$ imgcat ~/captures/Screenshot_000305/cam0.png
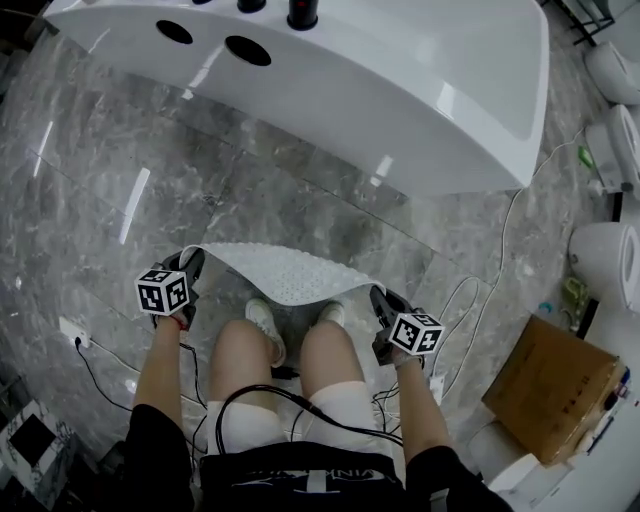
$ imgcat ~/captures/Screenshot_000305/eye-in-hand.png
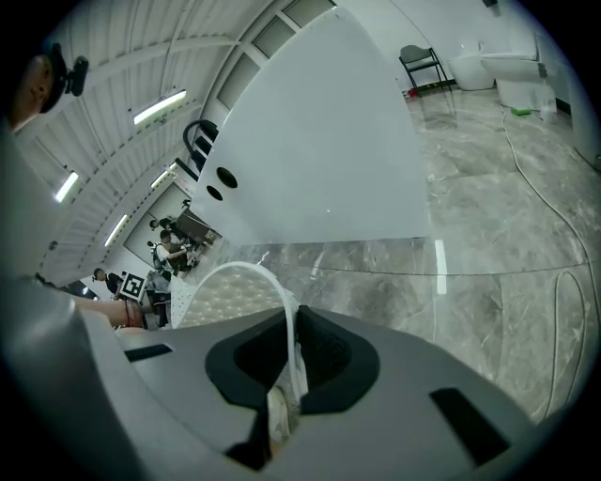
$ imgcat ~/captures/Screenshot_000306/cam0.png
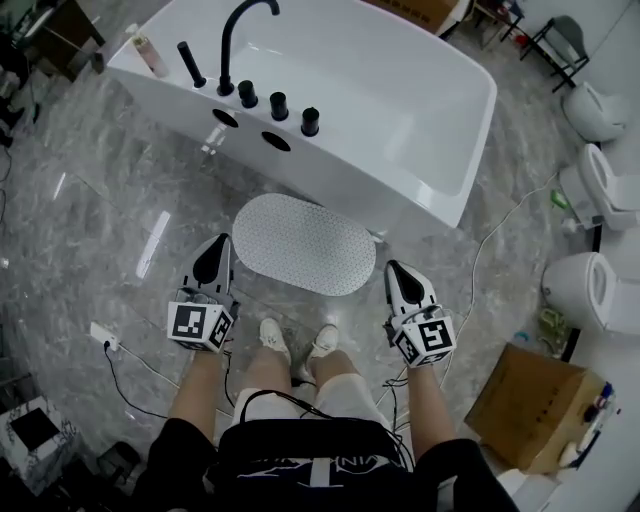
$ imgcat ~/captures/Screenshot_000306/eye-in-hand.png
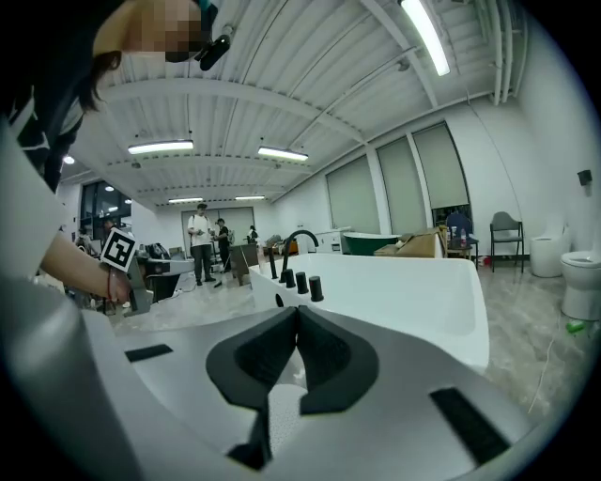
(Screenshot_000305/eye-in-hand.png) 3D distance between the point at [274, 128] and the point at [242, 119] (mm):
96
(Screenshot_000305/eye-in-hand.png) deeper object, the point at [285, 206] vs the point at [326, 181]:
point at [285, 206]
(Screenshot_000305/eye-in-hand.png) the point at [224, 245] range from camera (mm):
1654
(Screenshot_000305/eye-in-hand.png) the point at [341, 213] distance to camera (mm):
440
